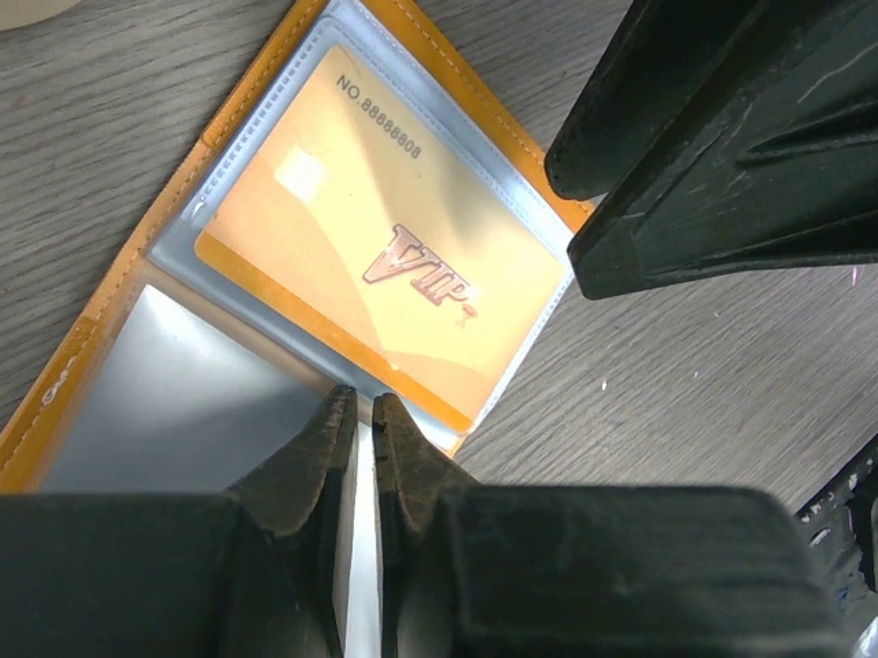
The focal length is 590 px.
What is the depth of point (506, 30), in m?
0.156
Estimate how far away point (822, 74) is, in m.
0.080
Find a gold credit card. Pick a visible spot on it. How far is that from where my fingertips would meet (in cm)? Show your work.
Where the fingertips would meet: pixel (361, 404), depth ≈ 14.9 cm
Gold credit card: pixel (361, 232), depth ≈ 13.5 cm
Ahead = object depth − fingertip depth = 13.5 − 14.9 = -1.4 cm
Right of the fingertips ≈ 0.0 cm
Down from the fingertips ≈ -4.1 cm
Distance = √(ahead² + right² + down²) = √((-1.4)² + 0.0² + (-4.1)²) = 4.3 cm
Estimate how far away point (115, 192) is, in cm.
12.0
